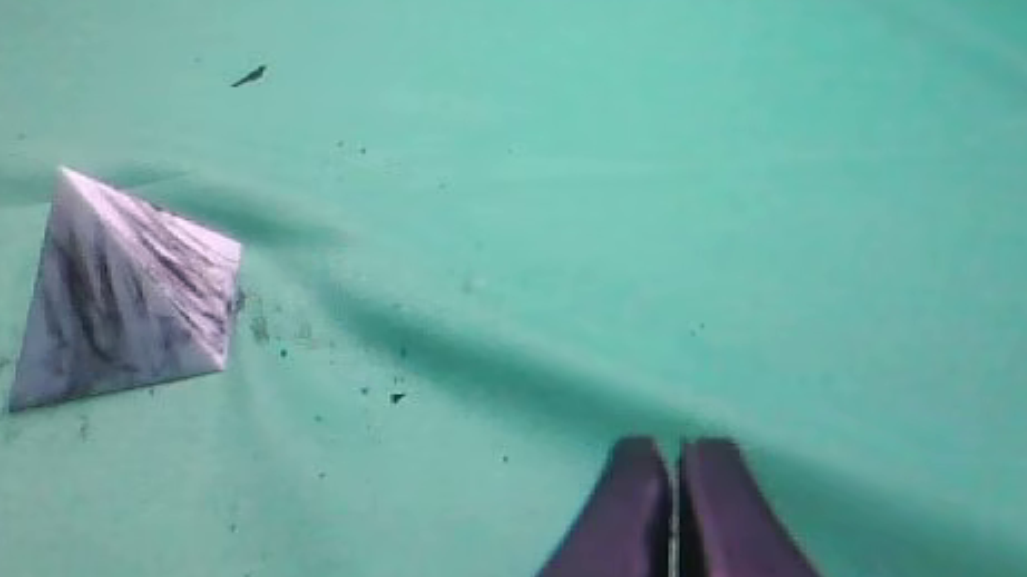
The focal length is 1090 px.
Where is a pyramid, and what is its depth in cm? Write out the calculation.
Pixel: (119, 292)
Endpoints: (35, 288), (233, 331)
Size in pixels = √((233 − 35)² + (331 − 288)²) = 203 px
True size ≈ 6.0 cm
Distance = focal length × true size ÷ size in pixels = 1090 × 6.0 ÷ 203 = 32.2 cm
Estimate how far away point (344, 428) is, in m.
0.29
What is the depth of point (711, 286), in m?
0.32
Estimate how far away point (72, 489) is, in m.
0.28
